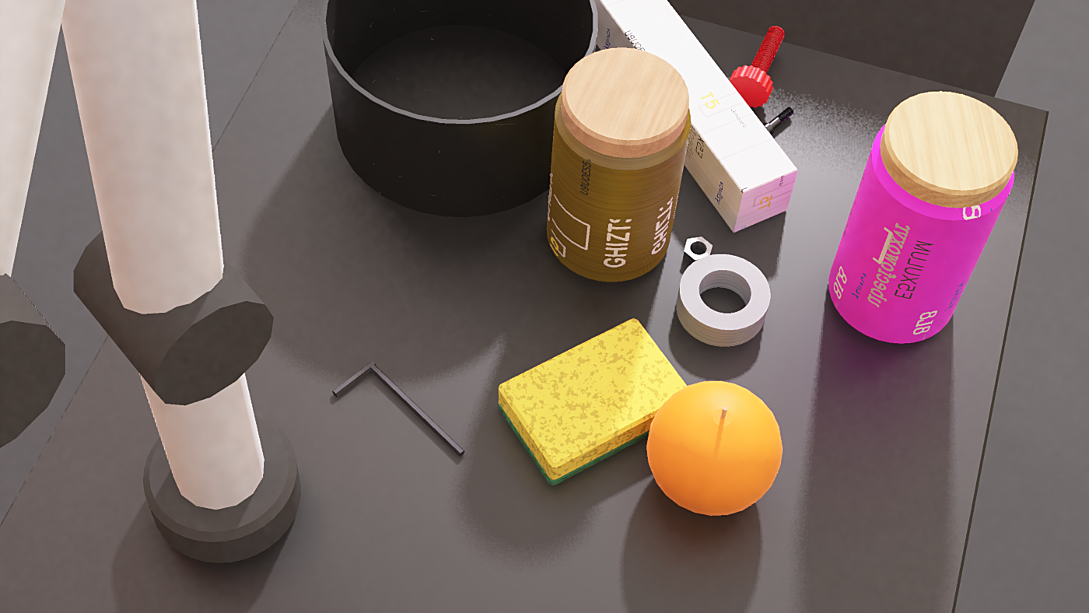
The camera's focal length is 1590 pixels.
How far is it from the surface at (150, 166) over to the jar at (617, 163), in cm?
33.2 centimetres

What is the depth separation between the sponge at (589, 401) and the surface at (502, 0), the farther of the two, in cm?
15.9 centimetres

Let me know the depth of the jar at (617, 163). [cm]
88.5 centimetres

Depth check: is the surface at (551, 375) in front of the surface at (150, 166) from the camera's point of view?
Nope

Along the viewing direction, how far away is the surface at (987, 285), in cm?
99.6 centimetres

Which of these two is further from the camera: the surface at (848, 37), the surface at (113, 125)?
The surface at (848, 37)

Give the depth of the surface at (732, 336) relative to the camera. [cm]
95.3 centimetres

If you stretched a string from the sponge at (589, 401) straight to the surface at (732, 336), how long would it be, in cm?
10.4 centimetres

